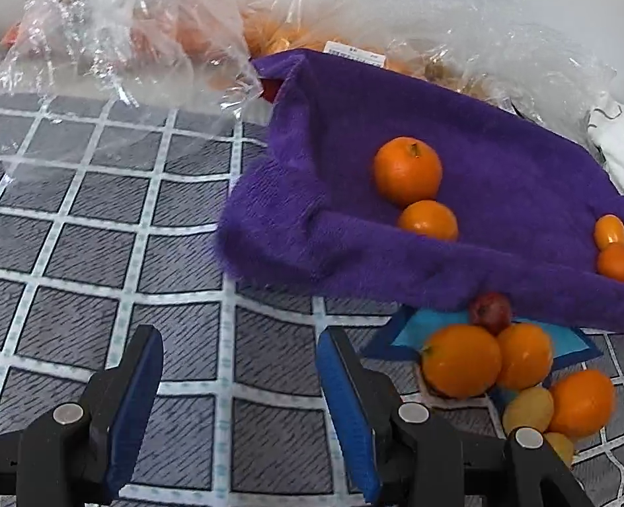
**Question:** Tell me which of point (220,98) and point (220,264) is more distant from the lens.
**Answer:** Point (220,98)

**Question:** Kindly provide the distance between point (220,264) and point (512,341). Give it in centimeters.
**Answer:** 13.3 cm

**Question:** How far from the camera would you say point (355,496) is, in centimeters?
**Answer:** 12.5 cm

